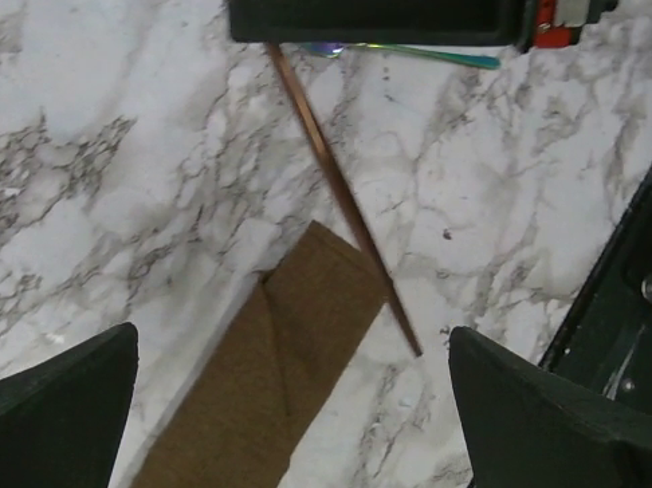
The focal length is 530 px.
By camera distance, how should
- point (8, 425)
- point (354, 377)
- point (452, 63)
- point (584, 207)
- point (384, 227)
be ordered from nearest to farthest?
1. point (8, 425)
2. point (354, 377)
3. point (384, 227)
4. point (452, 63)
5. point (584, 207)

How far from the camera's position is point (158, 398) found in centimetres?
34.3

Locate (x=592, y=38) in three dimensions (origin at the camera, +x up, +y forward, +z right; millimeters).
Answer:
(203, 531, 263)

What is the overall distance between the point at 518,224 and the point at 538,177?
0.051 m

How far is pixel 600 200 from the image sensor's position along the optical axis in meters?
0.509

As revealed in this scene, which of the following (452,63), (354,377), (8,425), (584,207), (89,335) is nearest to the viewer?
(8,425)

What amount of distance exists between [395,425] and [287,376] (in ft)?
0.356

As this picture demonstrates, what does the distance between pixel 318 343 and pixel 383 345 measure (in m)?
0.074

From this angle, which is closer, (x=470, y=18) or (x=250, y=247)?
(x=470, y=18)

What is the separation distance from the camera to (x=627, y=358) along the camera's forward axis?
1.620 ft

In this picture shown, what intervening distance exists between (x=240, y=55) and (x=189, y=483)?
0.300 metres

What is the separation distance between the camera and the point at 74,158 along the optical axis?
34.4cm

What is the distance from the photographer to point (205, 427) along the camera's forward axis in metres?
0.328

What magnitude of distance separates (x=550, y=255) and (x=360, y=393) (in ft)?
0.727

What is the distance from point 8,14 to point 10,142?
85 millimetres

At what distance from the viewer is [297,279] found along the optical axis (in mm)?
349

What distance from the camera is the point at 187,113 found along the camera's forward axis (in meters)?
0.375

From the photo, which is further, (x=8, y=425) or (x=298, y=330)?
(x=298, y=330)

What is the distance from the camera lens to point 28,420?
0.296 ft

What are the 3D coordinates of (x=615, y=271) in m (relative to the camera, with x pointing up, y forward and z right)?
(-0.026, 0.501, 0.275)

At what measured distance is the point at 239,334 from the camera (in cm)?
34.6

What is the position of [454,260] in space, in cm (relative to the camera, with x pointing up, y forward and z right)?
(-1.4, 44.1, 10.7)

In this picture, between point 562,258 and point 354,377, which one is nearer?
point 354,377
